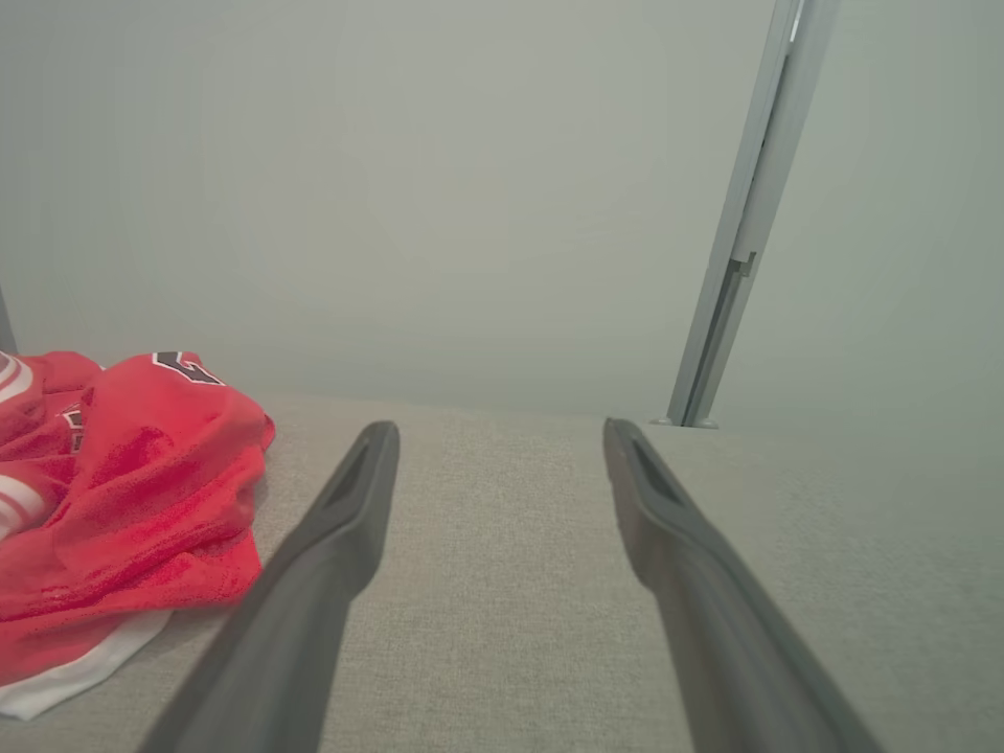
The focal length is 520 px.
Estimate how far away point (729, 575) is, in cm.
6.8
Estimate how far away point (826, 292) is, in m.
0.725
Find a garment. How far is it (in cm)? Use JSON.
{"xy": [138, 552], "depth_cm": 22.7}
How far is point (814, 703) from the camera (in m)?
0.053
